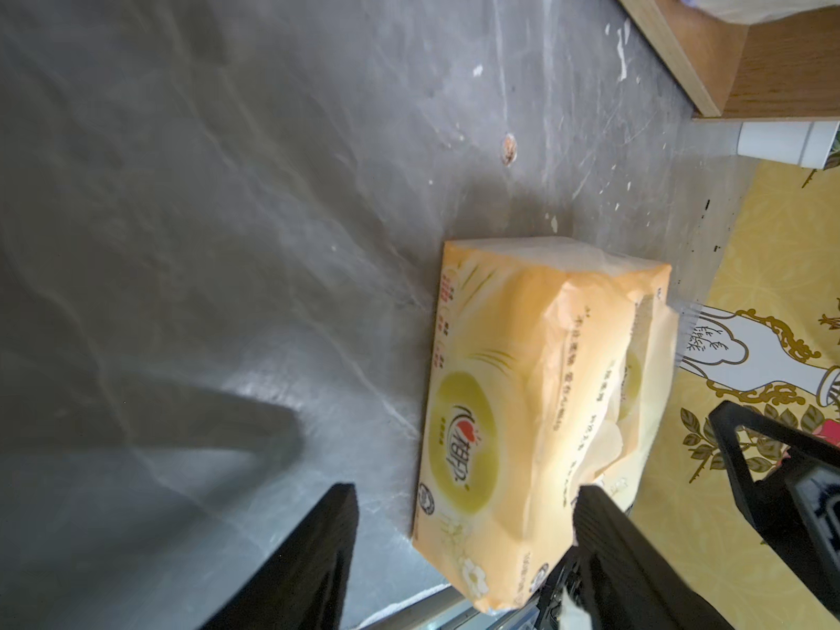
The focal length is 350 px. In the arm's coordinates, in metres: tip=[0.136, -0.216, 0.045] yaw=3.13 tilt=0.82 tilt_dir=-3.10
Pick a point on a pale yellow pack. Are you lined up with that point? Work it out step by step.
Pale yellow pack: at (553, 344)
Going straight down, the gripper lands at: (372, 427)
Gap right in the image ≈ 0.026 m
Gap up in the image ≈ 0.039 m
Image right, in the arm's axes = (cos(yaw), sin(yaw)) = (cos(3.13), sin(3.13)) = (-1.000, 0.012)
Image up, in the arm's axes = (-sin(yaw), cos(yaw)) = (-0.012, -1.000)
Move = gap right · image right + gap up · image up = 0.026 · (-1.000, 0.012) + 0.039 · (-0.012, -1.000) = (-0.026, -0.039) m
Target = tip + move = (0.136, -0.216) + (-0.026, -0.039) = (0.110, -0.255) m
Length of the move = √((-0.026)² + (-0.039)²) = 0.047 m
Lined up (within 0.02 m)? 0.047 ≥ 0.02, so no
